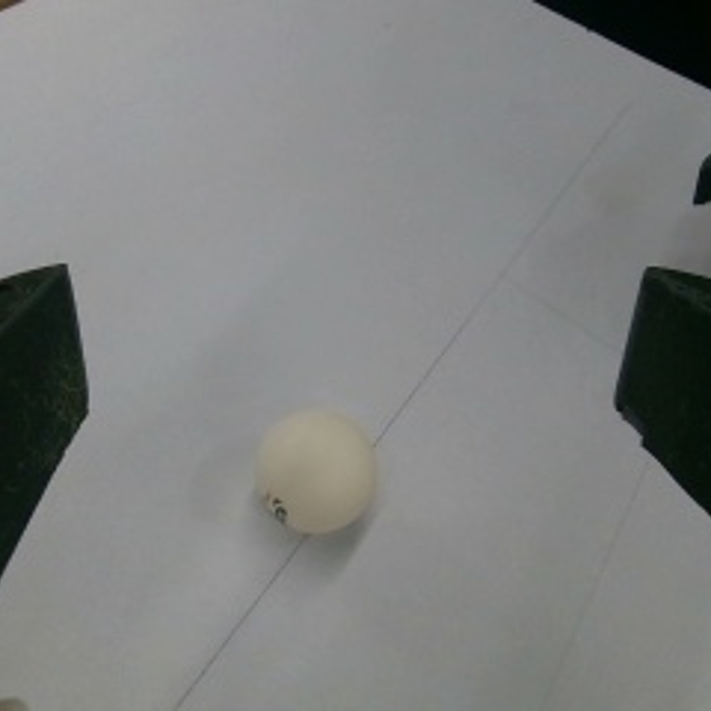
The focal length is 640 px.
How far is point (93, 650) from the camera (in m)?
0.191
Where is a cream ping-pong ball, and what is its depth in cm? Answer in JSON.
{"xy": [318, 460], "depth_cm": 19.6}
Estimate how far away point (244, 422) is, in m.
0.240
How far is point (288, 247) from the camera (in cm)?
29.1
